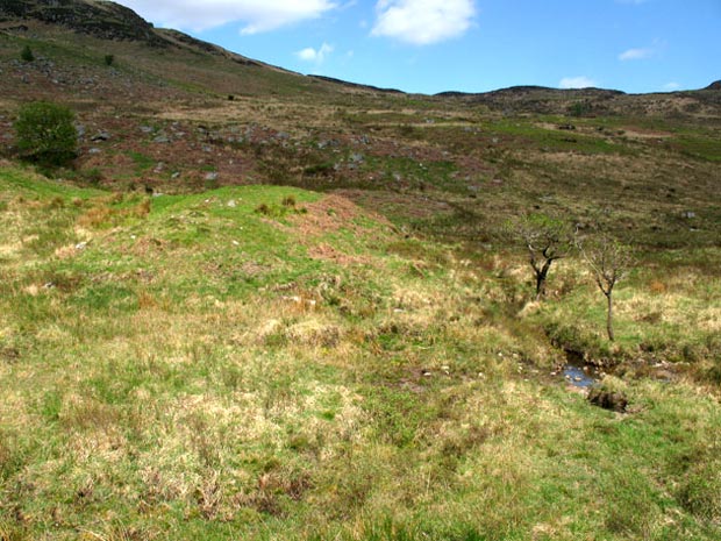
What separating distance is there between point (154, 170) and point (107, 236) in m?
25.0

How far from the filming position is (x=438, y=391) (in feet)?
50.4

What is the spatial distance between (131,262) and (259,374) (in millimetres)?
12204

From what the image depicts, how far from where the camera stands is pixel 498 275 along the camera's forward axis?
32312mm

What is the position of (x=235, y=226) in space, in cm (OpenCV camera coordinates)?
(-759, -268, 2775)

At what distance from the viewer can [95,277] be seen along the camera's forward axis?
2172cm

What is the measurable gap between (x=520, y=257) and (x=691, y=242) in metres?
18.8

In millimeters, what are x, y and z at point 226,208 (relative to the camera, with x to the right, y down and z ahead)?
(-8896, -4082, 30266)

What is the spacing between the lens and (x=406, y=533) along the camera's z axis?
811 centimetres

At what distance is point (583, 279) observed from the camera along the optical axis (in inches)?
1193

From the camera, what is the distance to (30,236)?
89.5 ft

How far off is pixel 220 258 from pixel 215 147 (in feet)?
125

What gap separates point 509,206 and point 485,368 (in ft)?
131

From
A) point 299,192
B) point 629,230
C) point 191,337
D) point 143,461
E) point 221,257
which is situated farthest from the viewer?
point 629,230

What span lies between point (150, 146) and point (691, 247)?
57364 mm

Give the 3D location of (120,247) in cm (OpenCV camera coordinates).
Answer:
(-1288, -125, 2450)

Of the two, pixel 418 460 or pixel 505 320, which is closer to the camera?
pixel 418 460

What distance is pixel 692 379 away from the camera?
1684 cm

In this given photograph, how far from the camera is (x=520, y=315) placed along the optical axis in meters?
24.9

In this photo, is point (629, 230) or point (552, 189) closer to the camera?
point (629, 230)

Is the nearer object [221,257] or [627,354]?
[627,354]

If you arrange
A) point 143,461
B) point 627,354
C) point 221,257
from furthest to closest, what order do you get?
1. point 221,257
2. point 627,354
3. point 143,461

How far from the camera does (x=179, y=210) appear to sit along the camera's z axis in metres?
29.6
